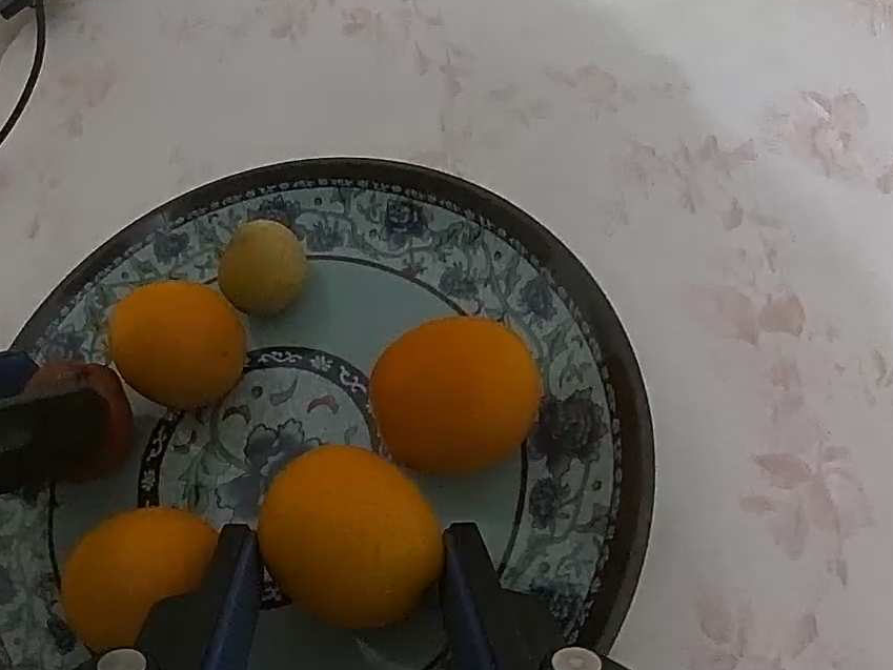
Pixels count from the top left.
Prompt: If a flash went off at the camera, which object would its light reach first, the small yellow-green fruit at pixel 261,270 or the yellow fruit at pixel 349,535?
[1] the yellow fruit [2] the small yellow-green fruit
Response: 1

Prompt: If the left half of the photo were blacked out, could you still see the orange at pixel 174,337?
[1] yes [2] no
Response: 2

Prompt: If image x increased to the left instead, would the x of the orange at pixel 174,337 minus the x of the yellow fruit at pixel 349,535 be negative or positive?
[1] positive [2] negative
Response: 1

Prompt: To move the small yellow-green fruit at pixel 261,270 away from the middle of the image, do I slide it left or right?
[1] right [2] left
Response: 2

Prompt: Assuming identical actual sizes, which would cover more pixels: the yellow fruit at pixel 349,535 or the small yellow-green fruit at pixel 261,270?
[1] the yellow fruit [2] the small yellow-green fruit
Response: 1

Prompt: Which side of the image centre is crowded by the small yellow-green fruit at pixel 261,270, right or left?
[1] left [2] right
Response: 1

